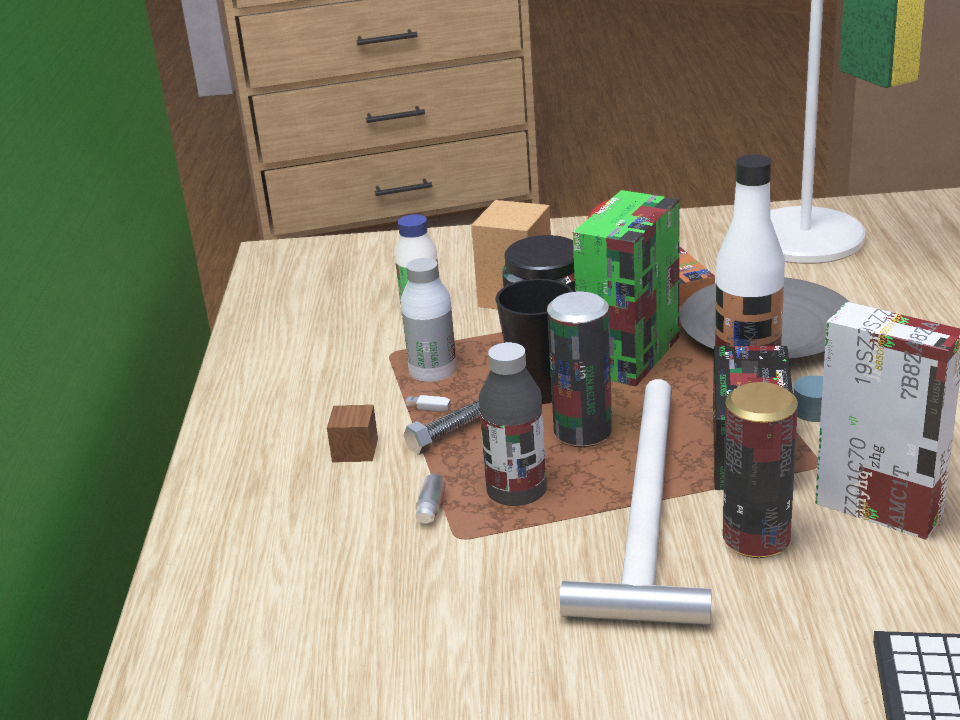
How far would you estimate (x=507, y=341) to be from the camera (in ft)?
4.06

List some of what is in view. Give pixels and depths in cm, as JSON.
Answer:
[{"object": "can", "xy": [580, 368], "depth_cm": 114.7}]

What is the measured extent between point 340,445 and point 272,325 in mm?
292

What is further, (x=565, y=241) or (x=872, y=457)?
(x=565, y=241)

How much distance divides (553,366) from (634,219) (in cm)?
17.6

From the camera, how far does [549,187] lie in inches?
130.84

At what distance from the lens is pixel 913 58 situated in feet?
4.20

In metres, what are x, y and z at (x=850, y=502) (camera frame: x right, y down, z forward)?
(0.299, 0.115, 1.074)

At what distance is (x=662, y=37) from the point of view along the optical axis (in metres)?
4.34

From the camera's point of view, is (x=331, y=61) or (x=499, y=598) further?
(x=331, y=61)

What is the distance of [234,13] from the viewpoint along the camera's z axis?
99.94 inches

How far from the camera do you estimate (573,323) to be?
3.694 feet

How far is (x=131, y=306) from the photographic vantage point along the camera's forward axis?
1.36 meters

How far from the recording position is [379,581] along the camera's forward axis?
1.05 metres

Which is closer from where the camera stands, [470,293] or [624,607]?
[624,607]

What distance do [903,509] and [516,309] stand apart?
0.41 m

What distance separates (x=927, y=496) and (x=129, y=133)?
875mm

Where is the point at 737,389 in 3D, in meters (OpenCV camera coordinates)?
(0.195, 0.022, 1.007)
